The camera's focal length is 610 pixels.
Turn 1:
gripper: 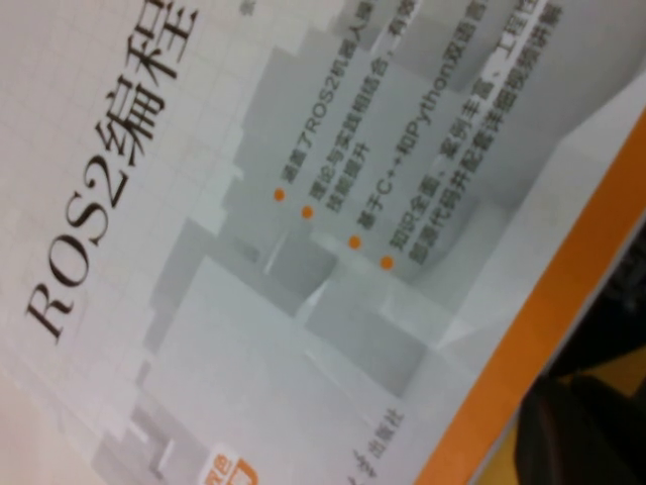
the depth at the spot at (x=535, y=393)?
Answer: From the viewpoint of this photo, the spot at (x=535, y=393) is 0.110 m away.
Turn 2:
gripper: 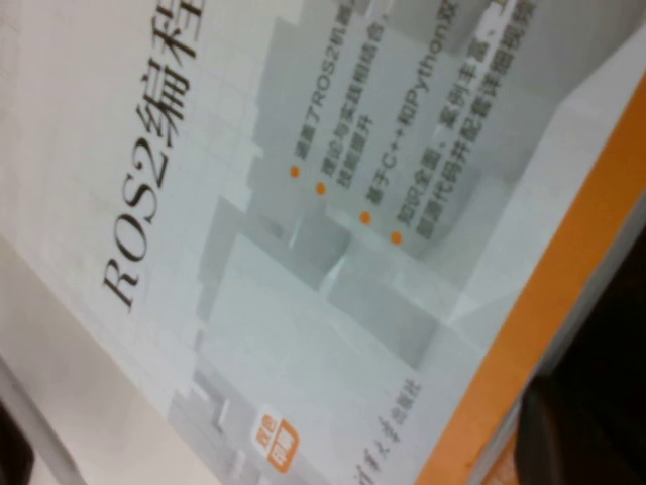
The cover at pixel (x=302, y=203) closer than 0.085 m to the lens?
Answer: Nope.
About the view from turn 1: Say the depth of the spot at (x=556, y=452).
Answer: Relative to the camera, the spot at (x=556, y=452) sits at a depth of 0.091 m.
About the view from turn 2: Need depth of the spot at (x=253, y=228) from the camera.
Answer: The spot at (x=253, y=228) lies at roughly 0.158 m from the camera.
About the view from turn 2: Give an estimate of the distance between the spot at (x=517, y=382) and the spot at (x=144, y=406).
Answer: Measured point to point, the spot at (x=517, y=382) and the spot at (x=144, y=406) are 0.219 m apart.
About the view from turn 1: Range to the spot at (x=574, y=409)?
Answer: The spot at (x=574, y=409) has a depth from the camera of 0.099 m.
